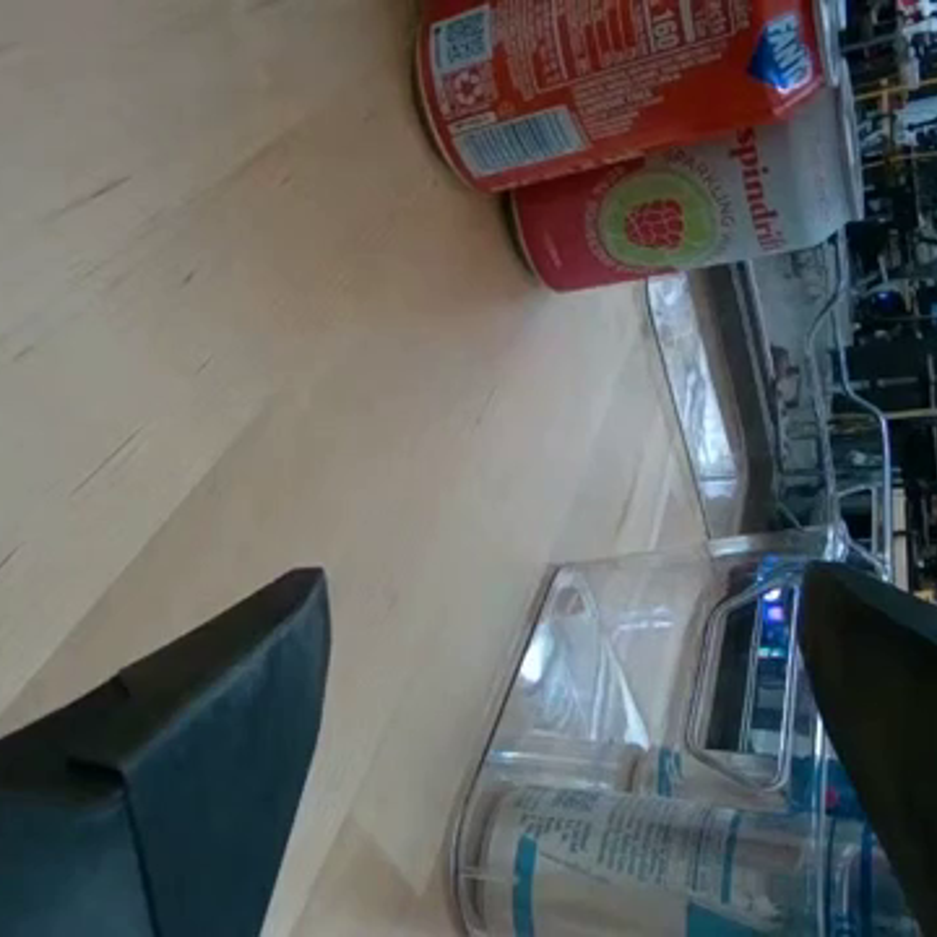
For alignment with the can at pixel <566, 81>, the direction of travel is right.
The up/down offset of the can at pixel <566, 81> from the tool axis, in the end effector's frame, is 7 cm up.
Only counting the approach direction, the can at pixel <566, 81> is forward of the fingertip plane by 18 cm.
